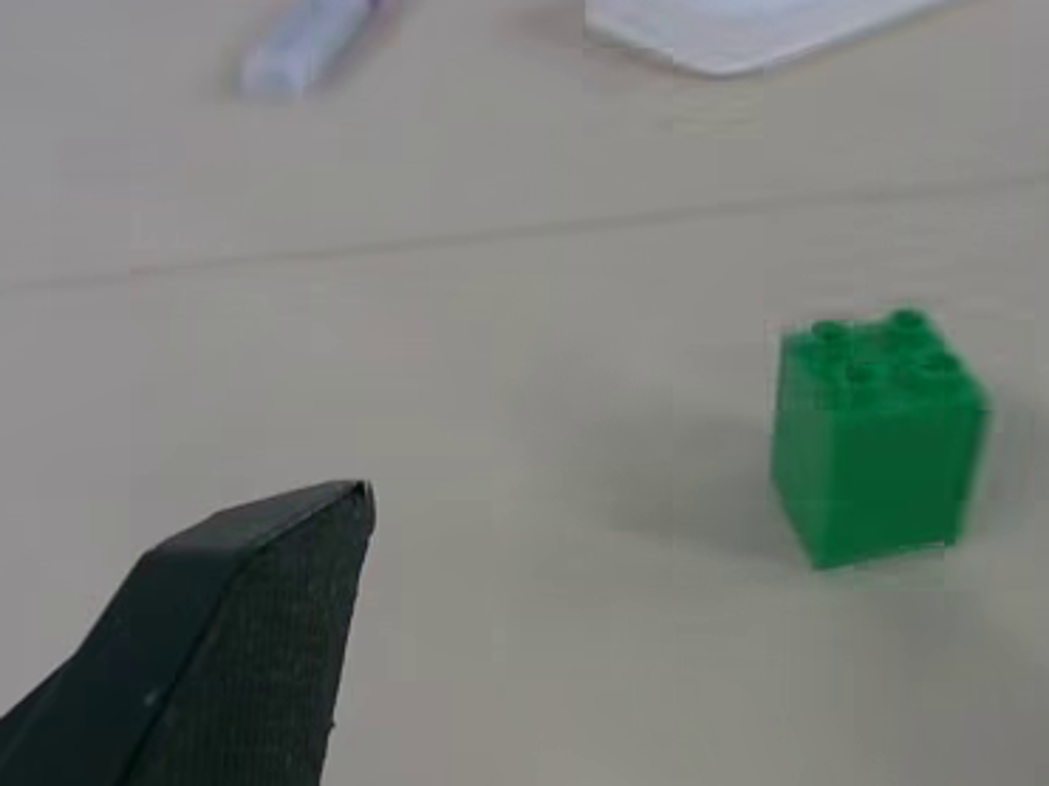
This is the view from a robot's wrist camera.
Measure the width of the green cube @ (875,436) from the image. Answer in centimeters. 4.3 centimeters
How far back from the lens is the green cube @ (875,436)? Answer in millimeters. 199 millimeters
